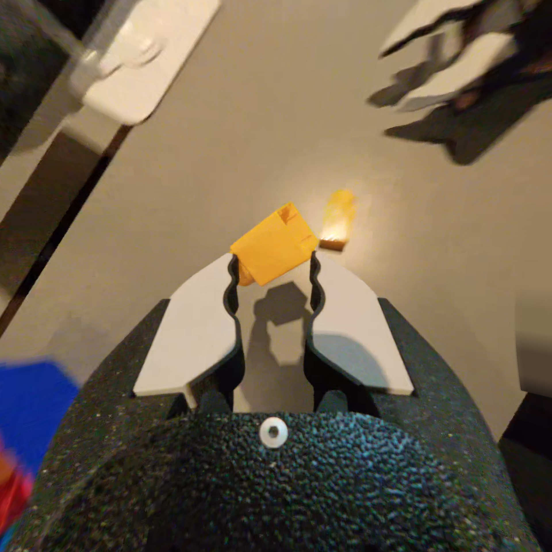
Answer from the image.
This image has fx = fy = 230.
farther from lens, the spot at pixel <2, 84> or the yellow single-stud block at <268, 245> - The spot at pixel <2, 84>.
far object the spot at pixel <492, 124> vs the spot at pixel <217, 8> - The spot at pixel <217, 8>.
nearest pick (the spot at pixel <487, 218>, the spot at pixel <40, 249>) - The spot at pixel <487, 218>.
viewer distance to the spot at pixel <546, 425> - 24.9 cm.
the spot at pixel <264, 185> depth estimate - 30.0 cm.
